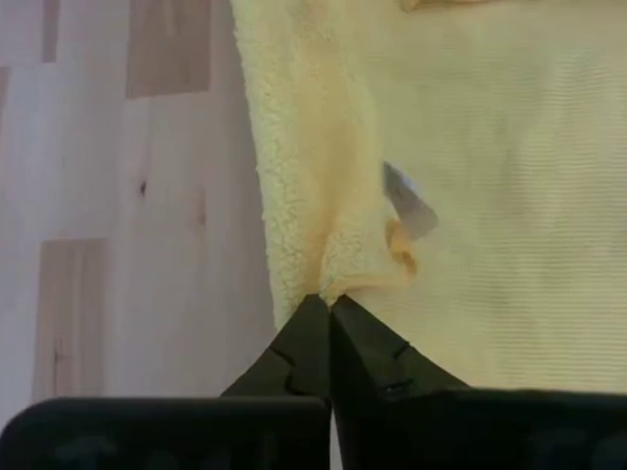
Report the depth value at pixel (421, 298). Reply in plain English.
The distance between the lens and pixel (421, 298) is 18.6 cm.
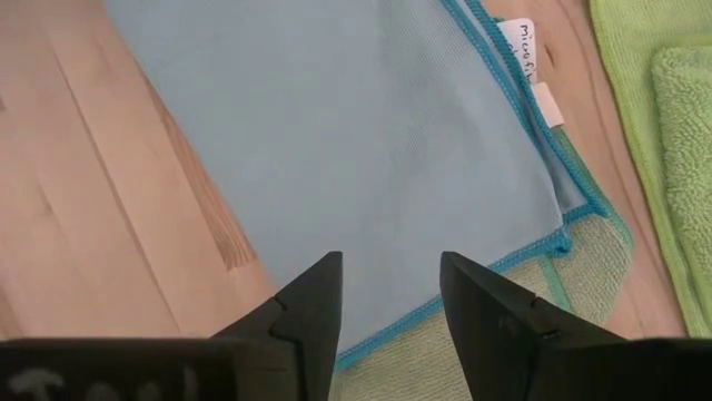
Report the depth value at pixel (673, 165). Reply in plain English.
The distance between the lens and pixel (673, 165) is 18.7 cm.
